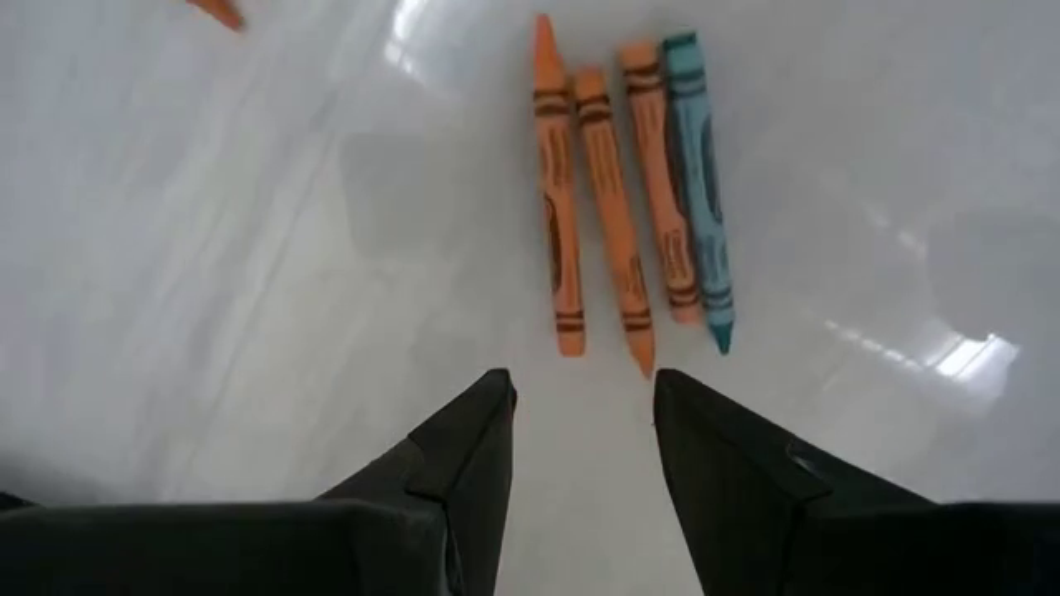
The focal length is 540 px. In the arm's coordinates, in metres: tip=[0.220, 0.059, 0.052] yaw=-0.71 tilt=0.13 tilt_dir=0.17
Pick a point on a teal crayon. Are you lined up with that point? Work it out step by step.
Teal crayon: at (686, 68)
Spot straight below the gripper: (559, 330)
Error right in the image ≈ 0.029 m
Error up in the image ≈ 0.067 m
Image right, in the arm's axes = (cos(yaw), sin(yaw)) = (cos(-0.71), sin(-0.71)) = (0.758, -0.652)
Image up, in the arm's axes = (-sin(yaw), cos(yaw)) = (0.652, 0.758)
Move = error right · image right + error up · image up = 0.029 · (0.758, -0.652) + 0.067 · (0.652, 0.758) = (0.066, 0.032) m
Goal = tip + move = (0.220, 0.059) + (0.066, 0.032) = (0.286, 0.091) m
Length of the move = √(0.066² + 0.032²) = 0.073 m
Lined up (within 0.02 m)? 0.073 ≥ 0.02, so no
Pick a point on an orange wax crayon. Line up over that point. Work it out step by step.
Orange wax crayon: at (590, 88)
Spot straight below the gripper: (559, 330)
Error right in the image ≈ 0.007 m
Error up in the image ≈ 0.063 m
Image right, in the arm's axes = (cos(yaw), sin(yaw)) = (cos(-0.71), sin(-0.71)) = (0.758, -0.652)
Image up, in the arm's axes = (-sin(yaw), cos(yaw)) = (0.652, 0.758)
Move = error right · image right + error up · image up = 0.007 · (0.758, -0.652) + 0.063 · (0.652, 0.758) = (0.046, 0.043) m
Goal = tip + move = (0.220, 0.059) + (0.046, 0.043) = (0.266, 0.102) m
Length of the move = √(0.046² + 0.043²) = 0.063 m
Lined up before the move (within 0.02 m)? 0.063 ≥ 0.02, so no
